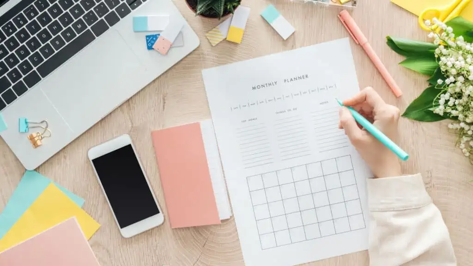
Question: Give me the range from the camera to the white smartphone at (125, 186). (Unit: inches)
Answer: 30

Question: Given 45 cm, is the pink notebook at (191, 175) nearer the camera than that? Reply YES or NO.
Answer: NO

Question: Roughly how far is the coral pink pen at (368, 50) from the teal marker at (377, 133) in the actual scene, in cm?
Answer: 13

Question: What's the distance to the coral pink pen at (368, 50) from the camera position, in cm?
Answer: 77

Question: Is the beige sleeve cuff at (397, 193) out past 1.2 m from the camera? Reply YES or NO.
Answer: NO

